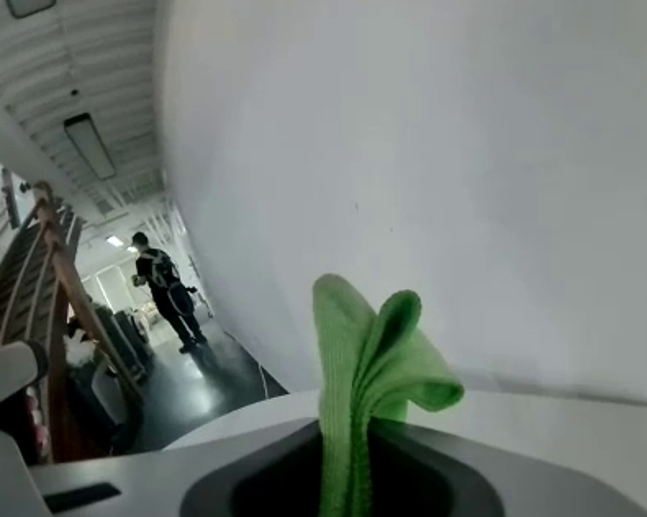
Q1. In this picture, how far from the camera is the green cloth located at column 364, row 393? Give it in centimetres.
A1. 9.2 cm.

Q2. Could you check if the point at column 189, row 110 is closer to the camera than 60 cm?
A2. No.

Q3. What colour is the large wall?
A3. The wall is white.

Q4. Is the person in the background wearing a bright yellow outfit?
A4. No, the person's clothing is dark.

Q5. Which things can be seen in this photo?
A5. A cloth, a gripper, a person, a wall, a wooden railing and ceiling lights.

